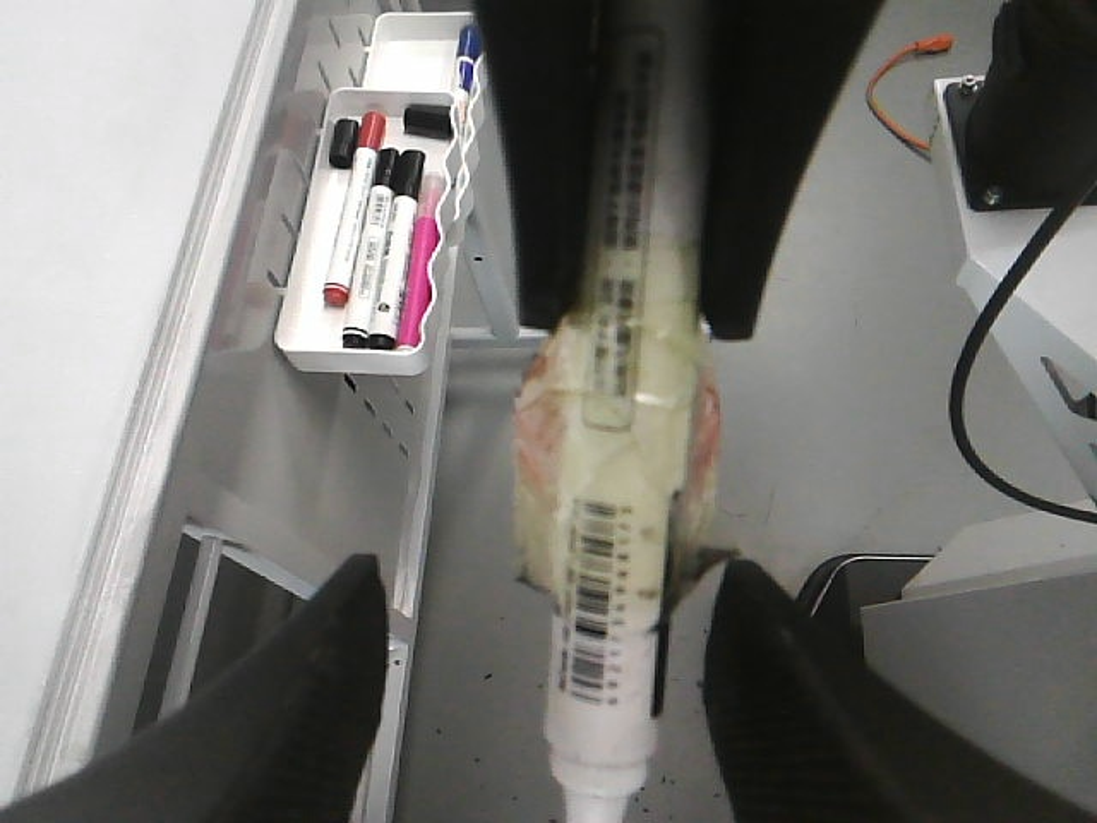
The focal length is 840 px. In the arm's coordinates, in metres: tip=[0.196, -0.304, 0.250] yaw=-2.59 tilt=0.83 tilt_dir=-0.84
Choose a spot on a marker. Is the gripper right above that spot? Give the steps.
Marker: at (602, 652)
Where the gripper would land: (546, 617)
Gap right in the picture ≈ 0.009 m
Gap up in the picture ≈ -0.007 m
Picture right, in the arm's axes = (cos(yaw), sin(yaw)) = (cos(-2.59), sin(-2.59)) = (-0.852, -0.524)
Picture up, in the arm's axes = (-sin(yaw), cos(yaw)) = (0.524, -0.852)
Move = gap right × picture right + gap up × picture up = 0.009 × (-0.852, -0.524) + (-0.007) × (0.524, -0.852) = (-0.011, 0.001) m
New position = tip + move = (0.196, -0.304) + (-0.011, 0.001) = (0.185, -0.303) m
Length of the move = √((-0.011)² + 0.001²) = 0.011 m
Lined up (within 0.02 m)? 0.011 < 0.02, so yes
